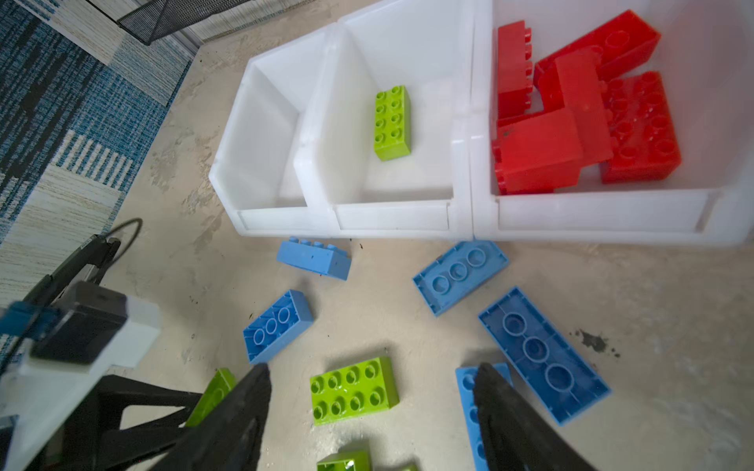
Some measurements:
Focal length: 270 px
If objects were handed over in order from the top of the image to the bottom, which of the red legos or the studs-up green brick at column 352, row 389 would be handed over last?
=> The studs-up green brick
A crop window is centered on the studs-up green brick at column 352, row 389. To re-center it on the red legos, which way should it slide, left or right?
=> Right
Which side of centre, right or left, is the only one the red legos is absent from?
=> Left
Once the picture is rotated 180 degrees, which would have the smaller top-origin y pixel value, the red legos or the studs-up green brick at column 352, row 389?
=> The studs-up green brick
